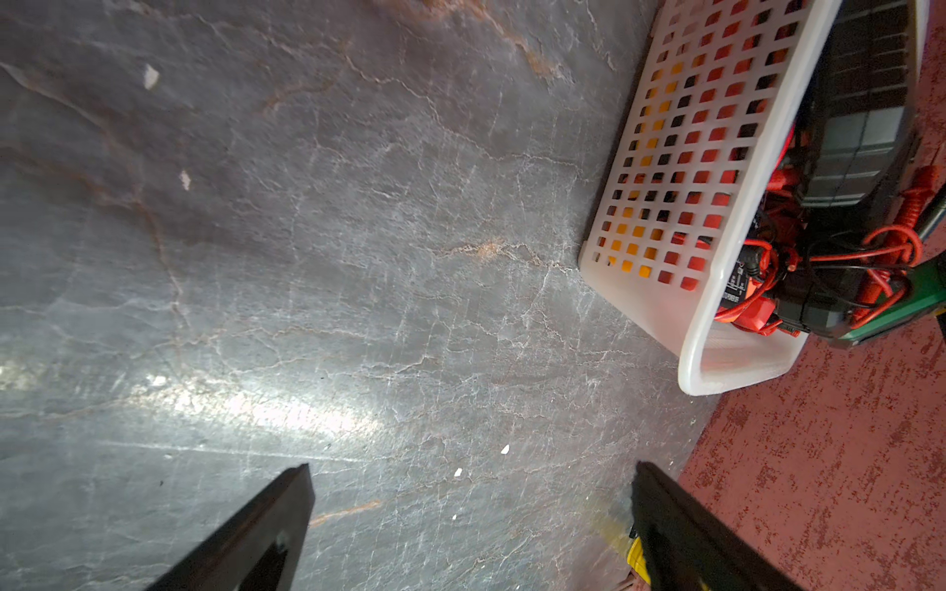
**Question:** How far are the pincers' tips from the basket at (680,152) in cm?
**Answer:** 19.7cm away.

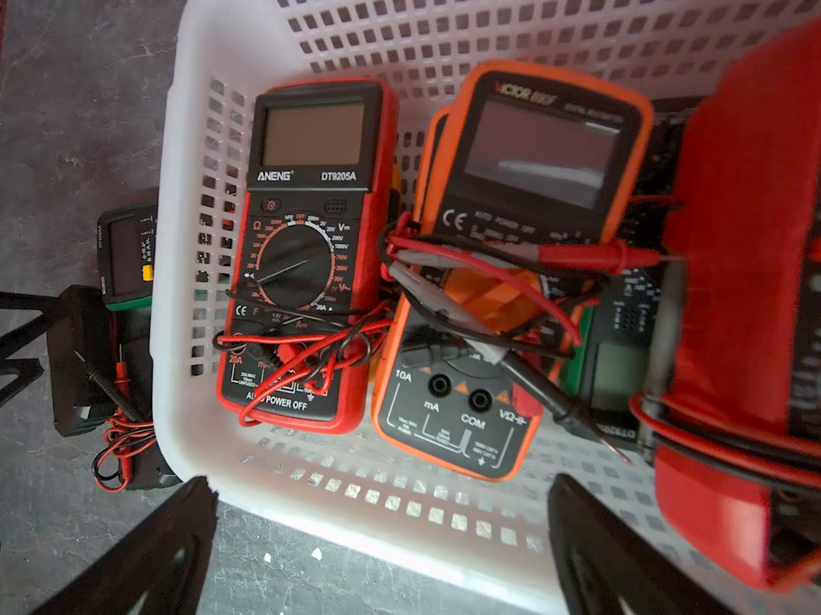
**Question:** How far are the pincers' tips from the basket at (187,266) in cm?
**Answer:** 16.1cm away.

